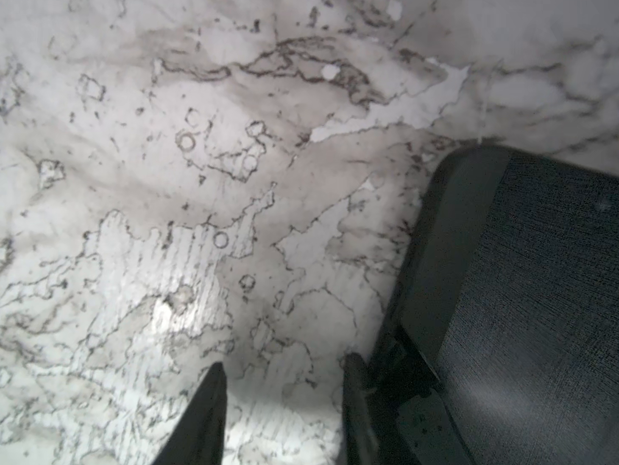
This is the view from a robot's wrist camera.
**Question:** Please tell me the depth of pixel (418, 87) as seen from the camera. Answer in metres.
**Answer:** 0.09 metres.

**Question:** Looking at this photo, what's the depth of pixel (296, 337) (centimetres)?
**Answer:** 10 centimetres.

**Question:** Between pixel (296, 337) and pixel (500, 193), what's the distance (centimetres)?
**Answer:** 7 centimetres.

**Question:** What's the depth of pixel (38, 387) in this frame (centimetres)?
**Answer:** 9 centimetres.

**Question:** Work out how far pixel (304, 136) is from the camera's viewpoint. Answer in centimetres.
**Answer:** 9 centimetres.

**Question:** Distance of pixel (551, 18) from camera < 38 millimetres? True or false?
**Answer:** False.

